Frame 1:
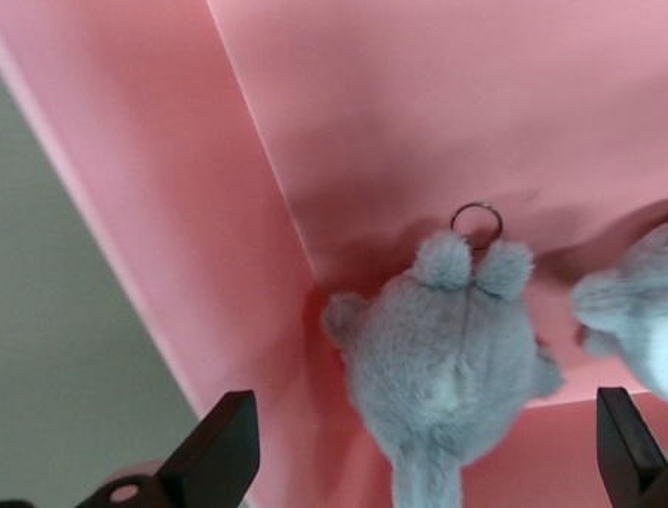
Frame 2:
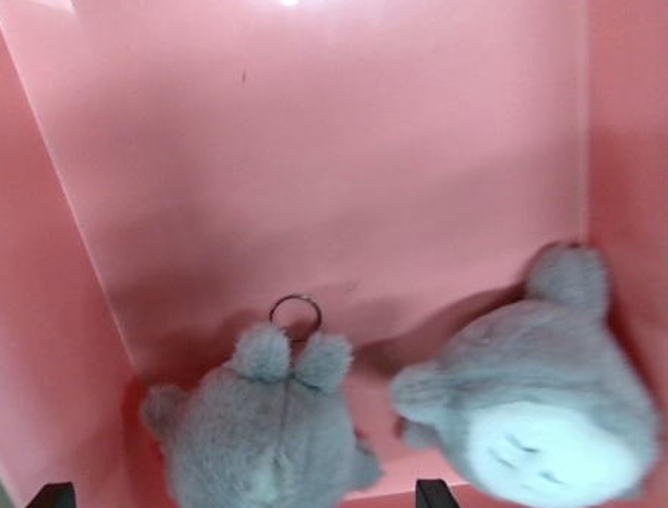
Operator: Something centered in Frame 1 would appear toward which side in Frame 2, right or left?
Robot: left
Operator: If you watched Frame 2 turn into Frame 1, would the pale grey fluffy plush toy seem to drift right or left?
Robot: right
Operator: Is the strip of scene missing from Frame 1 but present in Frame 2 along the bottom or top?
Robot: top
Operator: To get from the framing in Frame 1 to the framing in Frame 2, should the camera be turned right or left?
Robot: right
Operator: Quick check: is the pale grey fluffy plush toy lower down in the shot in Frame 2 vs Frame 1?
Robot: yes
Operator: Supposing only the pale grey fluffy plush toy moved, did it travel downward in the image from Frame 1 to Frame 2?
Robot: yes
